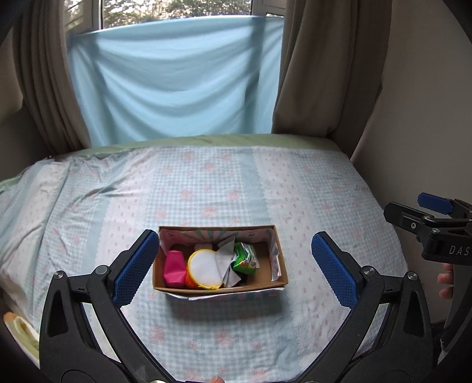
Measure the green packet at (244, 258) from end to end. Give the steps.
Physical size: about 6.7 cm
Endpoints: (233, 256), (258, 261)
Size in the image = sqrt((258 - 233)^2 + (261 - 256)^2) = 25 px
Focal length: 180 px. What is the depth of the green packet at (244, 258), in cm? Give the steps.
Distance = focal length * physical size / size in the image = 180 * 6.7 / 25 = 48.2 cm
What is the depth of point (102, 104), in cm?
84.6
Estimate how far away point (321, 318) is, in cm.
36.6
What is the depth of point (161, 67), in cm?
78.7
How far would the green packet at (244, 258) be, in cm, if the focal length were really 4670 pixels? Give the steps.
Distance = focal length * physical size / size in the image = 4670 * 6.7 / 25 = 1251.6 cm
